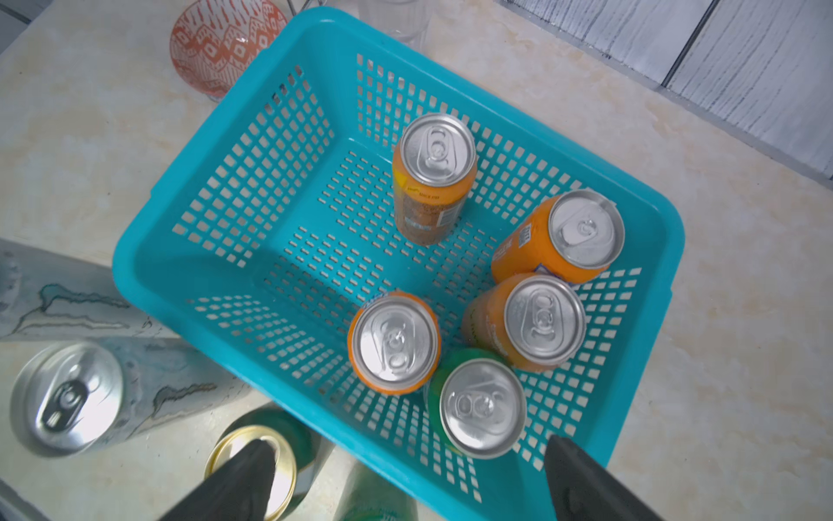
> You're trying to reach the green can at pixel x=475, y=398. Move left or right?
right
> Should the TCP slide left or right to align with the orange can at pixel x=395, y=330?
left
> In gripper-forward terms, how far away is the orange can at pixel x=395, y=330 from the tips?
3.6 inches
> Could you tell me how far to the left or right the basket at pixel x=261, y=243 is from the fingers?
left: 5.9 inches
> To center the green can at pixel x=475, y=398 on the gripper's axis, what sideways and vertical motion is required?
right: 1.6 inches; down: 2.3 inches
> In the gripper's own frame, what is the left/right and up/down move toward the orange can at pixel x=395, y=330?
left: 0.5 inches; down: 1.0 inches
